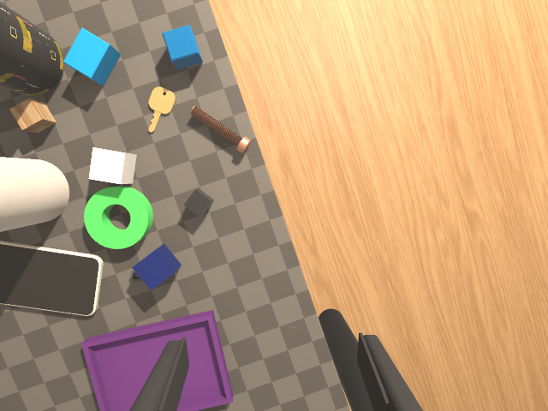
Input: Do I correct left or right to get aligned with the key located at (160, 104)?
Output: Left
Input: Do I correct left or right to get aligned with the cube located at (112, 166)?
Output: Left
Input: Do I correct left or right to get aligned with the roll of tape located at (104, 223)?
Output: Left
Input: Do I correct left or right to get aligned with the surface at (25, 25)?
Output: Left
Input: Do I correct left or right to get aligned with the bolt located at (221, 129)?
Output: Left
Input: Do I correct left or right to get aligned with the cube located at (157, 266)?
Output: Left
